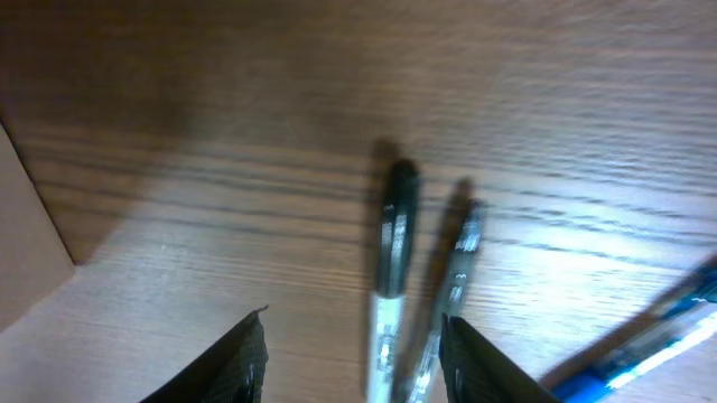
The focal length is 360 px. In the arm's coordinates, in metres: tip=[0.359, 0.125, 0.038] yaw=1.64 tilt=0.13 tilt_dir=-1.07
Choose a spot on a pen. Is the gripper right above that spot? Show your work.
Pen: at (399, 207)
Where the gripper would land: (370, 235)
Gap right in the picture ≈ 0.010 m
Gap up in the picture ≈ 0.017 m
Picture right, in the arm's axes = (cos(yaw), sin(yaw)) = (cos(1.64), sin(1.64)) = (-0.069, 0.998)
Picture up, in the arm's axes = (-sin(yaw), cos(yaw)) = (-0.998, -0.069)
Move = gap right · picture right + gap up · picture up = 0.010 · (-0.069, 0.998) + 0.017 · (-0.998, -0.069) = (-0.018, 0.009) m
New position = tip + move = (0.359, 0.125) + (-0.018, 0.009) = (0.341, 0.134) m
Length of the move = √((-0.018)² + 0.009²) = 0.02012 m
Lined up (within 0.02 m)? 0.02012 ≥ 0.02, so no
